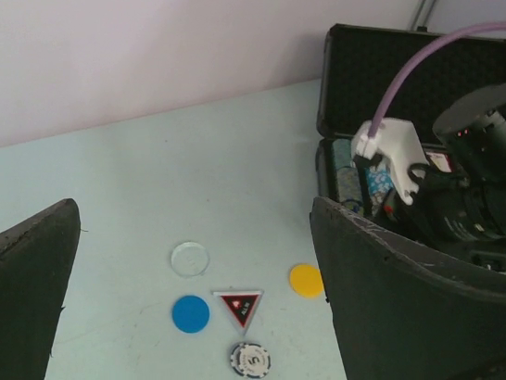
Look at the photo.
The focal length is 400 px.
**Question:** Quick check: width of the blue disc, in cm? Digits only.
**Answer:** 5.0

**Question:** So how far away from us is the blue disc in this picture, in cm? Digits only.
**Answer:** 53.7

**Question:** If I'm looking through this camera, how far away is the case lid, in cm? Digits only.
**Answer:** 71.4

